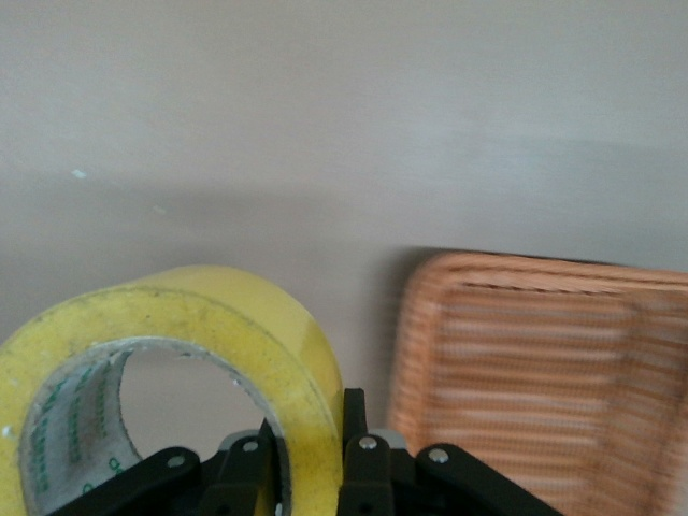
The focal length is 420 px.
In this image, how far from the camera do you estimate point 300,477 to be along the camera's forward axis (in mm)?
119

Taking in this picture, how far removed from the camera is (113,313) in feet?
0.359

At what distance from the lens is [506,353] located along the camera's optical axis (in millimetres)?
368

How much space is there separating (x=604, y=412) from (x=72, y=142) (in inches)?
20.38

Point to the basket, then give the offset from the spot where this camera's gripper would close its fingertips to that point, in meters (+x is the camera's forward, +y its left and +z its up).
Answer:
(538,376), offset (0.211, -0.184, -0.046)

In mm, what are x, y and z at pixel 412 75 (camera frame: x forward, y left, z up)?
(325, -51, 144)

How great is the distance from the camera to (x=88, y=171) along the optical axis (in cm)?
33.4

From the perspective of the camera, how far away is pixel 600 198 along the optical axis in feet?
1.137

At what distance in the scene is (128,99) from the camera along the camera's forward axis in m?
0.324

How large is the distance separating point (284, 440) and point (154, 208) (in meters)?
0.279

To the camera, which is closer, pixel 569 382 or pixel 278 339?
pixel 278 339

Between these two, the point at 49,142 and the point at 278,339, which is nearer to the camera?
the point at 278,339

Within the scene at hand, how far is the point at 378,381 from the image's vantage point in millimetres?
372

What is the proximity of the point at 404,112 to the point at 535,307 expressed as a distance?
201 mm

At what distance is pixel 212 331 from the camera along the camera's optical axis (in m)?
0.111

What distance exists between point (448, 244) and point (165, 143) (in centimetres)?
24.6

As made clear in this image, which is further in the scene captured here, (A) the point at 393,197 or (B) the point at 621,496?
(B) the point at 621,496

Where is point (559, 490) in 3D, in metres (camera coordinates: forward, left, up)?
(0.398, -0.206, -0.223)

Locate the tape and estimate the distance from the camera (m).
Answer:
(205, 328), 0.111 m
